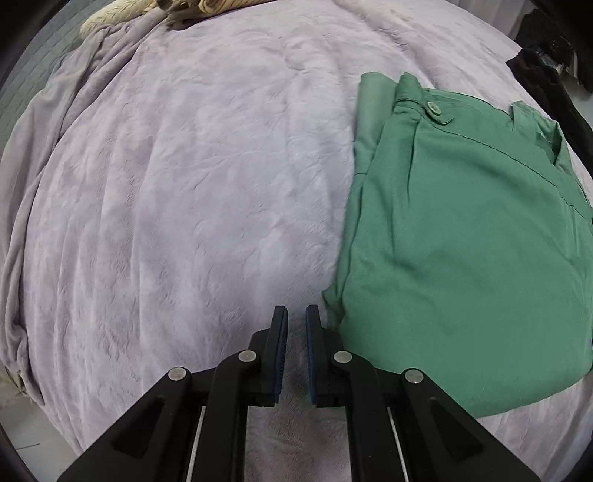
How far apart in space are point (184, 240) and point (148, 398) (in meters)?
0.13

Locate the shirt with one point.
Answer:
[463, 237]

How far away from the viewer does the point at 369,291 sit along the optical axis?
5.49 inches

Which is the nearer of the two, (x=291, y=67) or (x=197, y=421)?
(x=197, y=421)

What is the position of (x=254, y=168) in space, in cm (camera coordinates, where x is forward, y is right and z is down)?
(17.8, -3.5, -6.8)

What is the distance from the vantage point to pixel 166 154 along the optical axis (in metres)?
0.19

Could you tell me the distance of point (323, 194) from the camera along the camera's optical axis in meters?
0.17

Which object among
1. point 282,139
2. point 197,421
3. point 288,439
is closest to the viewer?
point 197,421

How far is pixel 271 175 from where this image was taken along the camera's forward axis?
17.4 centimetres

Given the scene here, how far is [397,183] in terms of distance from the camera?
0.478 feet

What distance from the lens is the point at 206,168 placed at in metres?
0.18

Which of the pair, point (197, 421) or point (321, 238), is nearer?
point (197, 421)

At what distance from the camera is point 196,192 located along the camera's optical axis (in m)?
0.18

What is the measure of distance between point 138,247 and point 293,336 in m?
0.15

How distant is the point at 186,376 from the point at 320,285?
0.345ft

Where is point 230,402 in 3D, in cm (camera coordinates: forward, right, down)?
(5.5, -1.9, 4.5)

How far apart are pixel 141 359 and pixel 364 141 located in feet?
0.83

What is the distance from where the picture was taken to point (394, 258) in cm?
14.4
